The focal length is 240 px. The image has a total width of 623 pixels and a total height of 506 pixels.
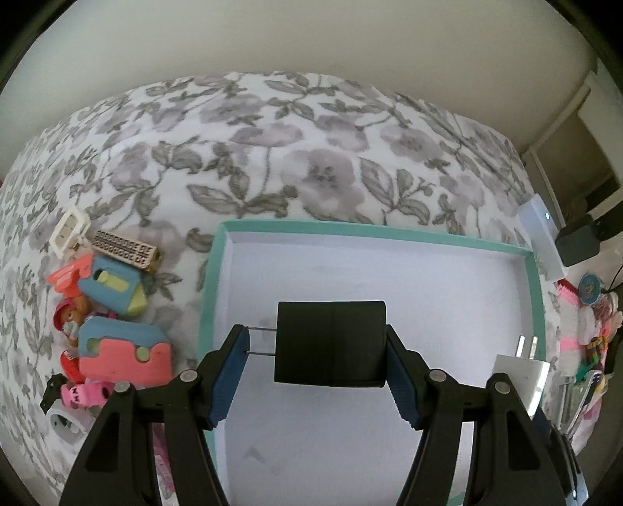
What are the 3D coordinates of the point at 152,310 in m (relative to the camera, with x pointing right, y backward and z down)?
(-0.121, -0.153, 0.033)

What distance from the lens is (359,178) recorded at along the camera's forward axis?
0.197m

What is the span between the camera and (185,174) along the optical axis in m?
0.188

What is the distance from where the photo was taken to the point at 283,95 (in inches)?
9.24

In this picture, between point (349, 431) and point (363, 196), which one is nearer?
point (349, 431)

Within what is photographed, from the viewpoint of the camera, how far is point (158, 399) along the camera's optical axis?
0.064 meters

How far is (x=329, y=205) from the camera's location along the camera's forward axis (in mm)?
190

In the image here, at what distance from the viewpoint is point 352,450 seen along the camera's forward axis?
13.2 centimetres

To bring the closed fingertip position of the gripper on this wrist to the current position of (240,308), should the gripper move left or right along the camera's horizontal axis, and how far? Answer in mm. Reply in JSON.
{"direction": "left", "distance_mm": 48}

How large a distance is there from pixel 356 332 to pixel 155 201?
19.9cm

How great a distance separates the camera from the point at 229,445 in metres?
0.127

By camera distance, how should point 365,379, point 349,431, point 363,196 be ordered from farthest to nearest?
point 363,196
point 349,431
point 365,379

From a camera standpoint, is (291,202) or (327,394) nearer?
(327,394)

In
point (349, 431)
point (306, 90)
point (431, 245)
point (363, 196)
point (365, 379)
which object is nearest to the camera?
point (365, 379)

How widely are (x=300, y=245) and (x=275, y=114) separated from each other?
6.37 inches

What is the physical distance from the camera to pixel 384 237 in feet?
0.542

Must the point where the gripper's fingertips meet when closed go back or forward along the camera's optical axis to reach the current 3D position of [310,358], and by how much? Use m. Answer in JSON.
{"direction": "back", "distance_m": 0.031}

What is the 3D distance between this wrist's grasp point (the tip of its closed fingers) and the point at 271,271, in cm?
5.6

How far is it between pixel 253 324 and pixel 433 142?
276 mm

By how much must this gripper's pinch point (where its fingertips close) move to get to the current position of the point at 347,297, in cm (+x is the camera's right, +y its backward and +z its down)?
(2.6, -3.6, -1.3)

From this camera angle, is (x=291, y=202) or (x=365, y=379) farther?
(x=291, y=202)

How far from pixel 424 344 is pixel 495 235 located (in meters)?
0.152

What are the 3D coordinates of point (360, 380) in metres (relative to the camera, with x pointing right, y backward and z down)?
(0.022, -0.096, 0.050)

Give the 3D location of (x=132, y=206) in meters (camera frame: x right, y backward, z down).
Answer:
(-0.167, -0.175, -0.057)

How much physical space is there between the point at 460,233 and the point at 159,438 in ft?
0.987

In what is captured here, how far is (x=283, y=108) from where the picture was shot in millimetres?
226

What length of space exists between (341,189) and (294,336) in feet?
0.453
